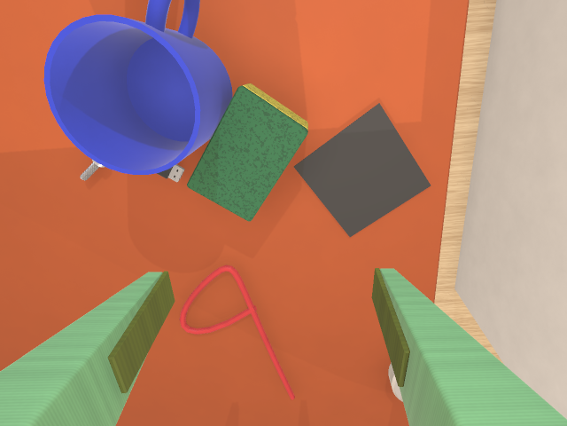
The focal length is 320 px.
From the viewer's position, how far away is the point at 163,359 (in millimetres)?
396

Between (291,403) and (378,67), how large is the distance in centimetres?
40.7

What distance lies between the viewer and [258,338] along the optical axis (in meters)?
0.373

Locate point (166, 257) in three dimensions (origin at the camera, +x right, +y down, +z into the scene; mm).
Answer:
(-117, 45, 334)

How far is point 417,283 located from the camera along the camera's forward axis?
0.326 metres

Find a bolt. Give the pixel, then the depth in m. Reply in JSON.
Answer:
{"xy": [90, 170], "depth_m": 0.291}

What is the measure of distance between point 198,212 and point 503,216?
0.763 m

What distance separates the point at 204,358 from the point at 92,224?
7.73 inches

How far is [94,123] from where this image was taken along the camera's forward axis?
22.0 cm

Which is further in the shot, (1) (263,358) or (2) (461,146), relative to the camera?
(2) (461,146)

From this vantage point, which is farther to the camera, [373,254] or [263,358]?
[263,358]

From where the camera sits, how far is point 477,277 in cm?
89.5

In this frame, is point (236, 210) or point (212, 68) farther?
point (236, 210)

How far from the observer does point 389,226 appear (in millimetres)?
301

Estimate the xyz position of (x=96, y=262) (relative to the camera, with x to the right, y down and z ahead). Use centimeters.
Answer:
(-18.8, 5.0, 34.2)

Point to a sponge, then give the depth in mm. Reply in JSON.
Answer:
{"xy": [248, 152], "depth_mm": 240}

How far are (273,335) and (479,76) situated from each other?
0.832 meters

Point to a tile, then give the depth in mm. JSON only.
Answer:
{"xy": [363, 171], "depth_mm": 278}

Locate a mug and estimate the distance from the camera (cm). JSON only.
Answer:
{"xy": [136, 89], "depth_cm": 26.3}

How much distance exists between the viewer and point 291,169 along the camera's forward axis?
11.20 inches

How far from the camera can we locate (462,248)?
98.2 cm
